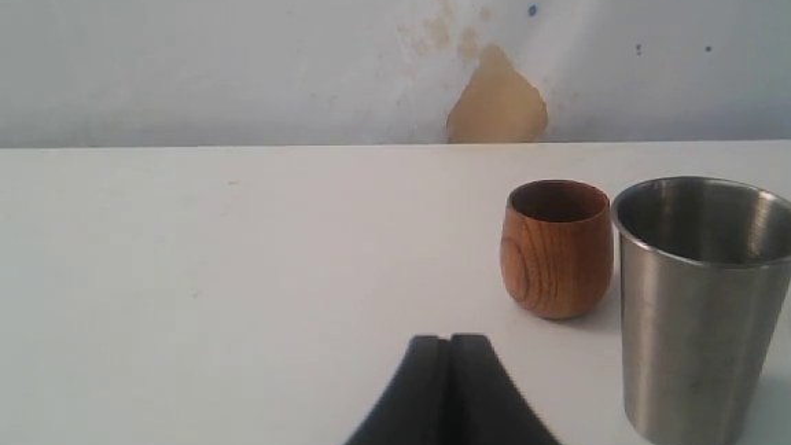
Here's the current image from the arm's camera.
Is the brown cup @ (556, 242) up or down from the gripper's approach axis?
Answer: down
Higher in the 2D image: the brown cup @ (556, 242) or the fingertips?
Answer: the brown cup @ (556, 242)
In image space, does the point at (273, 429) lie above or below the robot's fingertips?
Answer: below
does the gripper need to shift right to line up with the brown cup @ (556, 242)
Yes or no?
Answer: yes
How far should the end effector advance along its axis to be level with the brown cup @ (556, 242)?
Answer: 10.5 in
